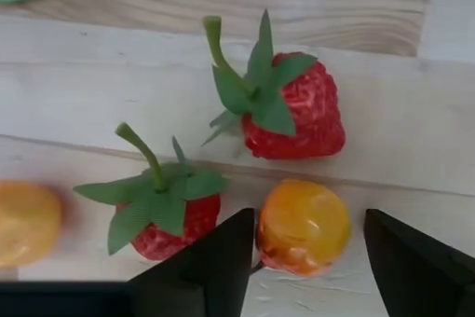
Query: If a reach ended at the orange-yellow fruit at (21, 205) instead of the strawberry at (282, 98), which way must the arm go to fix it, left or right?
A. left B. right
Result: B
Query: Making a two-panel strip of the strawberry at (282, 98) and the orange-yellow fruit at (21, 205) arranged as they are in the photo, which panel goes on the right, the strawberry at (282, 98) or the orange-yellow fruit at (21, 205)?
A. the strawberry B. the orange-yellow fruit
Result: A
